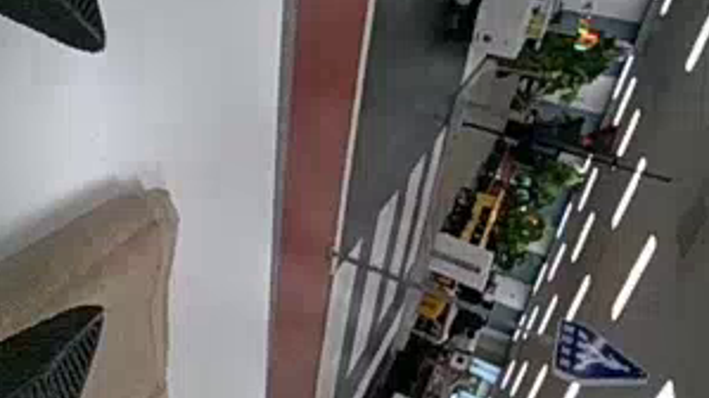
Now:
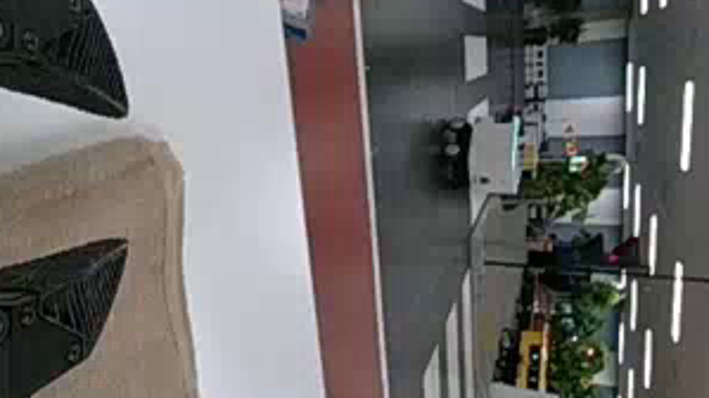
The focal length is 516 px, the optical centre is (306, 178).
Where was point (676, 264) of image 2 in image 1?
[641, 159]
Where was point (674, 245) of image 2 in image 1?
[647, 141]
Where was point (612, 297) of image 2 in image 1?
[571, 179]
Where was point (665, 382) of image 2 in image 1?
[589, 260]
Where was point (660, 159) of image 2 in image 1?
[667, 56]
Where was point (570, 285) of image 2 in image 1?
[536, 160]
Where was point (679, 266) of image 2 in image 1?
[643, 161]
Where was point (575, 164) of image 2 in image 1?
[581, 43]
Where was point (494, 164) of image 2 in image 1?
[503, 23]
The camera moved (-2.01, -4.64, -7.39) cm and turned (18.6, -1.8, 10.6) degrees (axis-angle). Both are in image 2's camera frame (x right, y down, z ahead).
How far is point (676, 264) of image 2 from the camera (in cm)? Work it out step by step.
Match in image 1: (641, 159)
Lens distortion: small
With the camera's turn undone = (641, 159) rotated by (-18.6, 1.8, -10.6) degrees = (678, 264)
Shift in x = 678 - 676 = 2 px, too small to triangulate
Estimated depth ≈ 761.8 cm
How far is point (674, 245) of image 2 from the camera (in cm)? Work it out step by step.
Match in image 1: (647, 141)
Lens distortion: small
With the camera's turn undone = (647, 141) rotated by (-18.6, 1.8, -10.6) degrees = (677, 244)
Shift in x = 677 - 674 = 3 px, too small to triangulate
Estimated depth ≈ 790.2 cm
